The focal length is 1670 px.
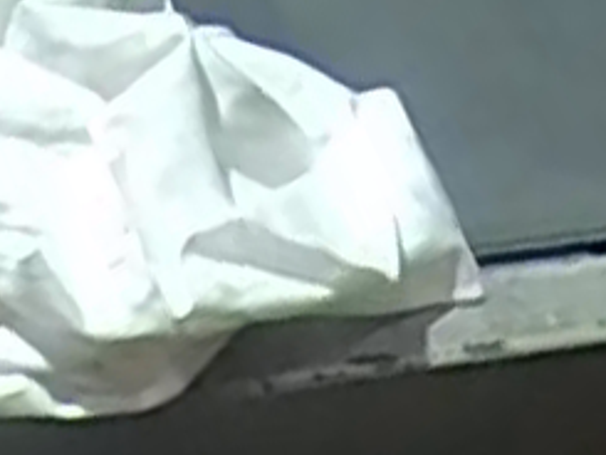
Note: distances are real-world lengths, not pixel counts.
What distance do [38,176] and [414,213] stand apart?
122 millimetres

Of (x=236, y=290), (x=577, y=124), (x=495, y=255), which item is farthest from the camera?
(x=577, y=124)

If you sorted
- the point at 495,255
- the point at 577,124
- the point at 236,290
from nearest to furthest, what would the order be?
1. the point at 236,290
2. the point at 495,255
3. the point at 577,124

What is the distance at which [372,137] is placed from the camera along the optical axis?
575 mm

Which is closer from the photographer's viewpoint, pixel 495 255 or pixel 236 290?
pixel 236 290

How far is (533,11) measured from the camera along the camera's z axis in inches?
28.25

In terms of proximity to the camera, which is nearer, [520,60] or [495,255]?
[495,255]

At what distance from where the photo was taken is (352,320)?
53.6 centimetres

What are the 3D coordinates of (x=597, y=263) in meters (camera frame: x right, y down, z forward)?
(0.098, 0.012, 0.578)

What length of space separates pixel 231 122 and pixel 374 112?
2.53 inches

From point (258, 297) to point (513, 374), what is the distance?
97mm

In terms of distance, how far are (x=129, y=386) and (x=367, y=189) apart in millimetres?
106

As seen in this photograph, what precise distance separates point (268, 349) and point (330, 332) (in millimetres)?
23

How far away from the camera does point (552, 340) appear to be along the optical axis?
1.790ft

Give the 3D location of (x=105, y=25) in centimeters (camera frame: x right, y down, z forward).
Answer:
(-6.5, -6.6, 54.4)

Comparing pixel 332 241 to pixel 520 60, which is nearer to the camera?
pixel 332 241

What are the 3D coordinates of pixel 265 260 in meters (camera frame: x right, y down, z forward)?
(-0.011, 0.010, 0.501)

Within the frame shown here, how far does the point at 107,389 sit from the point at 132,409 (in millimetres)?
12

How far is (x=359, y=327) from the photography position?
54.0 cm

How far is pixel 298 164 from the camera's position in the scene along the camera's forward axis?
0.554 metres

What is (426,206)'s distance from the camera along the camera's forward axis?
1.791 ft

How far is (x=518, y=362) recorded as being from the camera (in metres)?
0.538

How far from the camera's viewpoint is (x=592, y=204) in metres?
0.612
